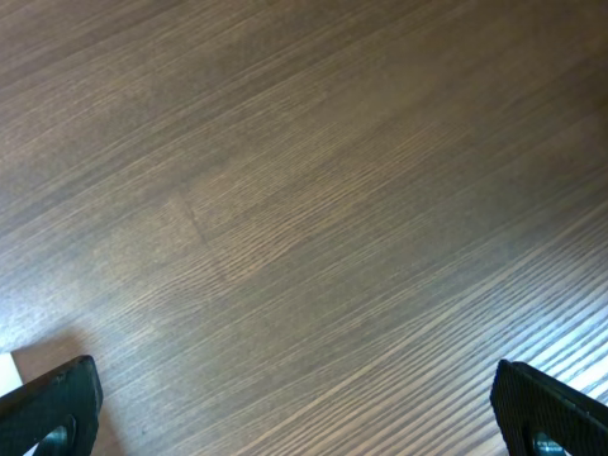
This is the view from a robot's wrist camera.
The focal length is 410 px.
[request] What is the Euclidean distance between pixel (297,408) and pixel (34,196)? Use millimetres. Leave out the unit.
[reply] 304
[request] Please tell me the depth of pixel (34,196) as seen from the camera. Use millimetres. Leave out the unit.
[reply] 377
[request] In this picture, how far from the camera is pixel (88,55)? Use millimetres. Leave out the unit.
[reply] 397
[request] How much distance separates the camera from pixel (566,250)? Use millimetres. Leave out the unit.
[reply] 367
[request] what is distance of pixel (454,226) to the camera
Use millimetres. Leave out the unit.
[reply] 370
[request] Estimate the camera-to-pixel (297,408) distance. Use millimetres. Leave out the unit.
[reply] 349
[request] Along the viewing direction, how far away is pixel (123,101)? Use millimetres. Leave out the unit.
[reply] 390
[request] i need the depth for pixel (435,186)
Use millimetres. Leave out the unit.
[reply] 376
